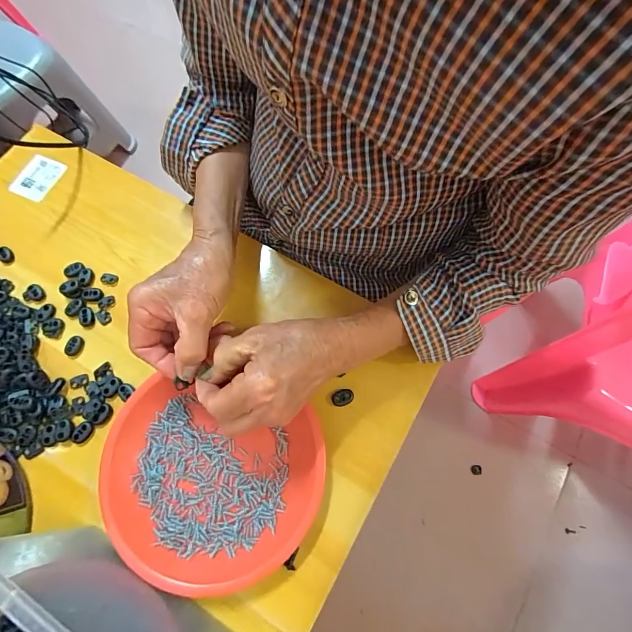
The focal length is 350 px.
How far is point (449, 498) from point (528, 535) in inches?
6.42

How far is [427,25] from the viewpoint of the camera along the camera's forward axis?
15.1 centimetres

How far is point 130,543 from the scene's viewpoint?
11.63 inches

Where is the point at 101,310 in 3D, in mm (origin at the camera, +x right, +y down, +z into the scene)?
(-234, -6, 383)

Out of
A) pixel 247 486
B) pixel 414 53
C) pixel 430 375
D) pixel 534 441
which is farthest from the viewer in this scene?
pixel 534 441

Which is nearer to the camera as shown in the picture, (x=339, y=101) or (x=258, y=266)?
(x=339, y=101)

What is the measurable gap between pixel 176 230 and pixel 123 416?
216 millimetres

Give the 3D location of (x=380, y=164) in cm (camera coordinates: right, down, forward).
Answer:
(4.6, -10.8, 25.0)

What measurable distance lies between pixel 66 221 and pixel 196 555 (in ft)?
1.29

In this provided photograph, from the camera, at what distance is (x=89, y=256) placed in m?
0.40

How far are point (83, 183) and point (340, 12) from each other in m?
0.41

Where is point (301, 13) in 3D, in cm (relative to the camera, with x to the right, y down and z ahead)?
(-0.7, -14.6, 16.8)

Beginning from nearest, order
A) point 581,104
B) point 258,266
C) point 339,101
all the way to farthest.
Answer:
point 581,104, point 339,101, point 258,266

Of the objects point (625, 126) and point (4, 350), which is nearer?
point (625, 126)

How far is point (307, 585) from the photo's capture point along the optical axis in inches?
11.98

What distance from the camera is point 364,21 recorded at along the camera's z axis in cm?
16.9

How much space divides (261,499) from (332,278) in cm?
23.6

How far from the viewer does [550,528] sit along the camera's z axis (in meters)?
0.73

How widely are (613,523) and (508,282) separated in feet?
2.55

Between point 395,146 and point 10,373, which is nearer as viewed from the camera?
point 395,146

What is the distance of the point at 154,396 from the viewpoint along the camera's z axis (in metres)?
0.34

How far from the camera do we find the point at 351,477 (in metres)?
0.33

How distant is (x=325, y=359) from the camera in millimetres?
275
